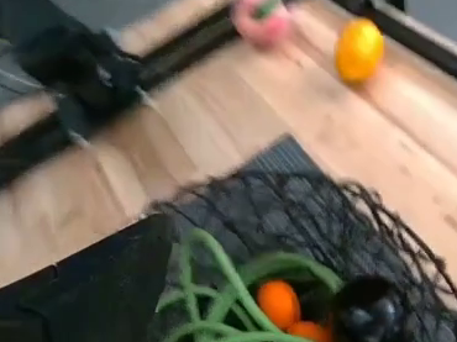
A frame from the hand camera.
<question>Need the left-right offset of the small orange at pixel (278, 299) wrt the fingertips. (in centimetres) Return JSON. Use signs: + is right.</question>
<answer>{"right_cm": -1.6}</answer>
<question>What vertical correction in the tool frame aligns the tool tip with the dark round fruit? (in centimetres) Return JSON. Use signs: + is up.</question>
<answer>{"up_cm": -14.2}</answer>
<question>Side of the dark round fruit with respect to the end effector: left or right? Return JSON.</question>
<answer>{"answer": "right"}</answer>
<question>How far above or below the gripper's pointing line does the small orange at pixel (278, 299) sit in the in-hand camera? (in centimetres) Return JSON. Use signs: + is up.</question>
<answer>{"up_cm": -16.9}</answer>
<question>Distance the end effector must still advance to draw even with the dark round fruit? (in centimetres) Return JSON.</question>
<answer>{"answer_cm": 13.1}</answer>
